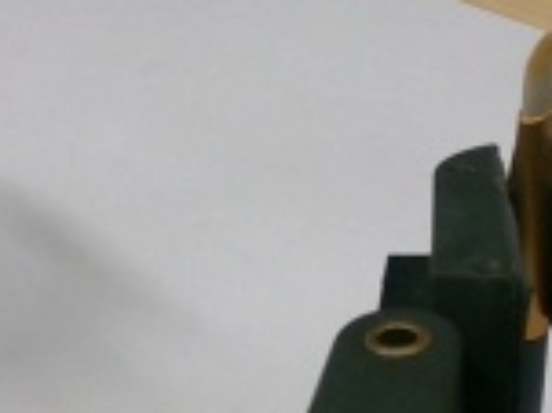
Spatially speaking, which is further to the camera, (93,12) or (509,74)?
(93,12)

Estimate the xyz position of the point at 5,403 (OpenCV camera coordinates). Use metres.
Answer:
(-0.089, 0.067, 0.302)

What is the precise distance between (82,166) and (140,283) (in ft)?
0.31

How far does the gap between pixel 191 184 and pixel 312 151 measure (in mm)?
57

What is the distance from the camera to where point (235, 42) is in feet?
1.58

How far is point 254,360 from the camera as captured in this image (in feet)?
0.96

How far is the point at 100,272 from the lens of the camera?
1.130ft

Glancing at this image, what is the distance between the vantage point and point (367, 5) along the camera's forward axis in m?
0.49

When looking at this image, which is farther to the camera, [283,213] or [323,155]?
[323,155]

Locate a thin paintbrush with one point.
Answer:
(535, 107)

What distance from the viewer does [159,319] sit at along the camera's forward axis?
317 millimetres

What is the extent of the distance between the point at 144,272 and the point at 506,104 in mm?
189

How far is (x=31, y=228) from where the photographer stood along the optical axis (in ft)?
1.23

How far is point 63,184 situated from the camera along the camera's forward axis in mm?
397

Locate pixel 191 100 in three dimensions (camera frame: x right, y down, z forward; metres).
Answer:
(-0.042, -0.056, 0.437)

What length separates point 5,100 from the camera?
1.526 ft

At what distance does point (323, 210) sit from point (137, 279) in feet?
0.26

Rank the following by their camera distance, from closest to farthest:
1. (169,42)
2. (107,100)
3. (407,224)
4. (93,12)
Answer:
(407,224) < (107,100) < (169,42) < (93,12)
